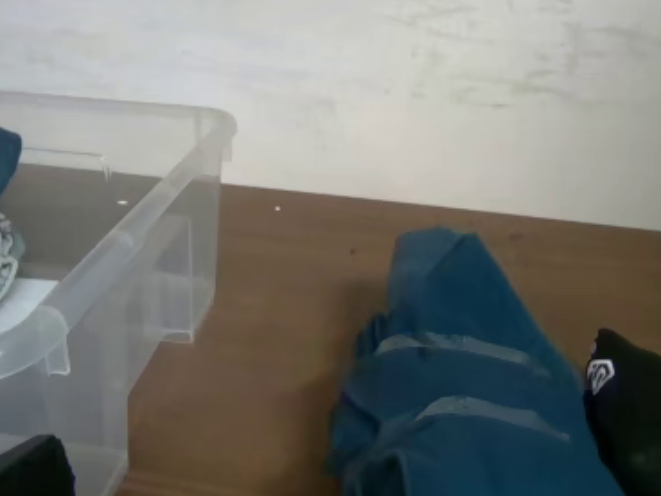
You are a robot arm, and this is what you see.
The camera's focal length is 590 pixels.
1. Which side border of the image, right or left, has less space between it and the larger black garment at (651,396)?
right
2. To push the larger black garment at (651,396) off the nearer of the photo's left and right edges, which side of it do I poke, left or right?
left
3. To drag the container at (88,347) toward the middle of the image, which side of it do you hold, right or left?
right
